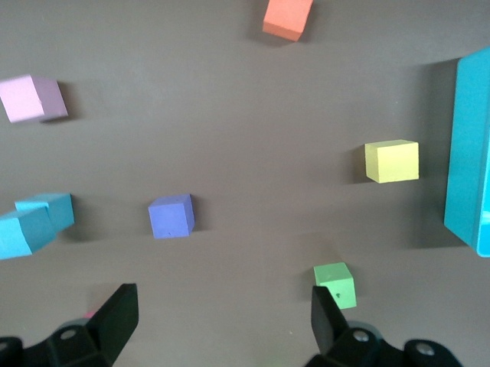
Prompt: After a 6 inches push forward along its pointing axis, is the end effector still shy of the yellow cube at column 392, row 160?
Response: yes

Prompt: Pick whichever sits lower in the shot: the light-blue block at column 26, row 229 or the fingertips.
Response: The fingertips are lower in the shot.

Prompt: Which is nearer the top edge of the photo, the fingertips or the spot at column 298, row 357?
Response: The fingertips are closer to the top edge than the spot at column 298, row 357.

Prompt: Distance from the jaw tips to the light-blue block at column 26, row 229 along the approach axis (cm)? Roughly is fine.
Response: Measured along the approach axis, the fingertips are short of the light-blue block at column 26, row 229 by 29 centimeters.

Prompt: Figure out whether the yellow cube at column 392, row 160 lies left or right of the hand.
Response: Aligning the TCP with the yellow cube at column 392, row 160 requires a shift to the right.

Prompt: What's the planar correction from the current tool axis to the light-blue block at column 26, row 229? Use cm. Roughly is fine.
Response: The in-plane displacement from the gripper axis to the light-blue block at column 26, row 229 amounts to 33 centimeters left and 4 centimeters down.

